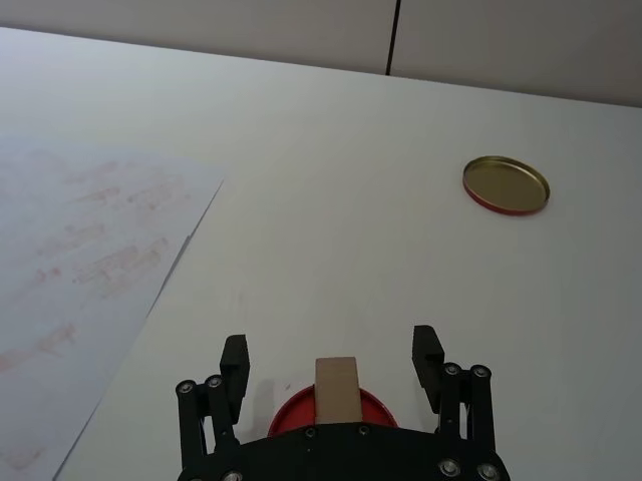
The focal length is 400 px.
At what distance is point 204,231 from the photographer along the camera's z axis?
28.3 centimetres

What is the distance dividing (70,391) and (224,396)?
0.117 metres

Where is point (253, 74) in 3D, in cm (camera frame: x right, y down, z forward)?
(-7.3, -18.3, 43.4)

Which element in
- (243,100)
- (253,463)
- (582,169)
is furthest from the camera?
(243,100)

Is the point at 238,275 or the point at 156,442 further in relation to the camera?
the point at 238,275

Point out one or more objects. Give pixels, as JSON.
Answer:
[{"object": "stamp", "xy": [337, 391]}]

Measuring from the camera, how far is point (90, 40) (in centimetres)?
47.0

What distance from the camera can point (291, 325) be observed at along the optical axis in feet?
0.777

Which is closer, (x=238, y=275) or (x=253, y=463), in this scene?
(x=253, y=463)

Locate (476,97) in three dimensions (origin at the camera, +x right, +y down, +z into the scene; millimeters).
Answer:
(170, -155, 423)

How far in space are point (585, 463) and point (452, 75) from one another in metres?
0.384

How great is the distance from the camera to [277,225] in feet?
0.950

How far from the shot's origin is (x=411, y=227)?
0.966ft

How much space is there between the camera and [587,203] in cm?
32.1

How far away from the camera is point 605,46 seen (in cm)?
38.9

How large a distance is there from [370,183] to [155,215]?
16.8 centimetres

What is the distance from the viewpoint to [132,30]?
468mm

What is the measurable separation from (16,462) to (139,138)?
0.848 ft
